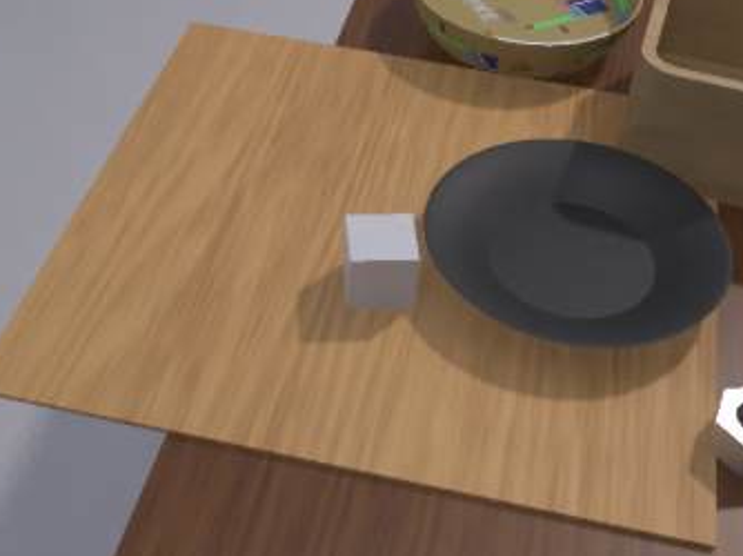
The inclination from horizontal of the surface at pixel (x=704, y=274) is 26 deg.
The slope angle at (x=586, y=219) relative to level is 0 deg.
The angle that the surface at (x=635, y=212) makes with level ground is 28 deg.
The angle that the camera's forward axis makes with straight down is 46 deg.
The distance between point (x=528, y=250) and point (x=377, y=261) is 3.5 inches.
